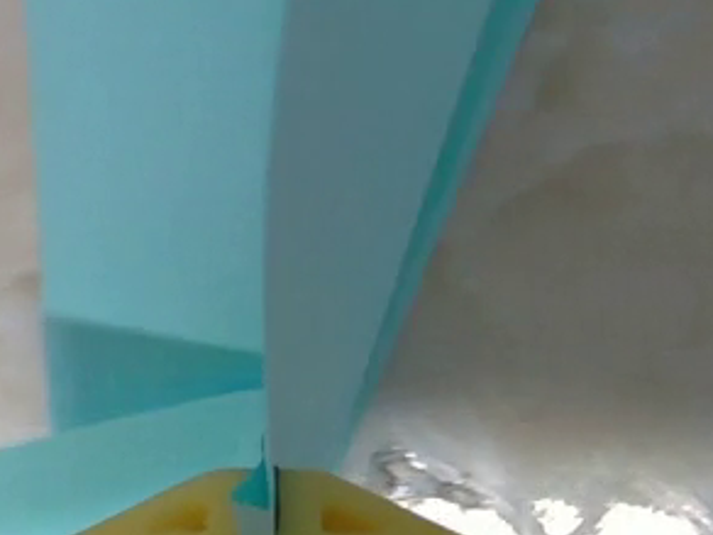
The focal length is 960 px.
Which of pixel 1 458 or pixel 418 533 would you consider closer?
pixel 418 533

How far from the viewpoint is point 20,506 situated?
0.14m

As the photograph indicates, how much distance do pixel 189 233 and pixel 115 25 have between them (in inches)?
1.12

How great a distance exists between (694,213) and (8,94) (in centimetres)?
8.7

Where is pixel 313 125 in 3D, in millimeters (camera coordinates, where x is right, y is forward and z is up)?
(-5, 119, 18)

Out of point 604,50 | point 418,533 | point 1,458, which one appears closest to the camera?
point 418,533

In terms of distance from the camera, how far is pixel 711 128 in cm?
11.2

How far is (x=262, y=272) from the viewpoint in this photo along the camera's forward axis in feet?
0.41

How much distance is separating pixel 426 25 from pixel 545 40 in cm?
1.4

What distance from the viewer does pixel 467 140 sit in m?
0.12

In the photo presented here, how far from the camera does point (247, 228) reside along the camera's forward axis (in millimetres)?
123

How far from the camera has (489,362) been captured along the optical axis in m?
0.12

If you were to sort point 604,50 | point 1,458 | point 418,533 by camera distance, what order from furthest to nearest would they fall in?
point 1,458
point 604,50
point 418,533

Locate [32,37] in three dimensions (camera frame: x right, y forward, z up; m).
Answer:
(-0.043, 0.121, 0.030)

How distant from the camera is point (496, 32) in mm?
113

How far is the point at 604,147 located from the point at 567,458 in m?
0.04

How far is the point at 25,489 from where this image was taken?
0.449 ft

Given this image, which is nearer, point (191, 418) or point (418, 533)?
point (418, 533)

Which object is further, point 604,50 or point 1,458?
point 1,458

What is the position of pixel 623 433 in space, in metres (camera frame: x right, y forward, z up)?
(0.032, 0.122, -0.020)

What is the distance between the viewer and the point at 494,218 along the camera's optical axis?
11.8 cm

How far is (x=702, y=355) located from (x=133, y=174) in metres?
0.07
